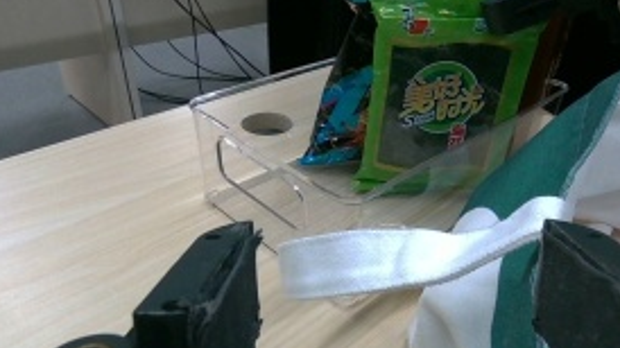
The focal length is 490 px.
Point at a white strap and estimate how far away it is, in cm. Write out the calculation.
Pixel: (360, 261)
Opposite edges: (423, 228), (433, 284)
Size in pixels = sqrt((433 - 423)^2 + (284 - 228)^2) = 57 px
True size ≈ 2.0 cm
Depth = focal length * true size / size in pixels = 490 * 2.0 / 57 = 17.2 cm
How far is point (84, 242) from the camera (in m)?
0.320
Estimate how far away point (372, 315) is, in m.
0.289
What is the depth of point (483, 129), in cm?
34.8
